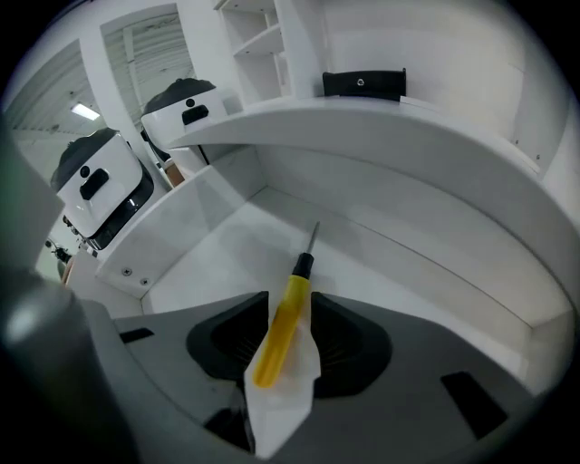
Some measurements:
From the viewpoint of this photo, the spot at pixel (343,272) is 5 in away.
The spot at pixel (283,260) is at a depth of 6 in.
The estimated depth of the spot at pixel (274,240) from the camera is 6 in.
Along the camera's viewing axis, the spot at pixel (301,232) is 6 in out.
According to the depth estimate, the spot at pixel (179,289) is 5 in from the camera.
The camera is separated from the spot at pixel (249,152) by 7 in.
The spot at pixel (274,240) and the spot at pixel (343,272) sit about 3 in from each other.
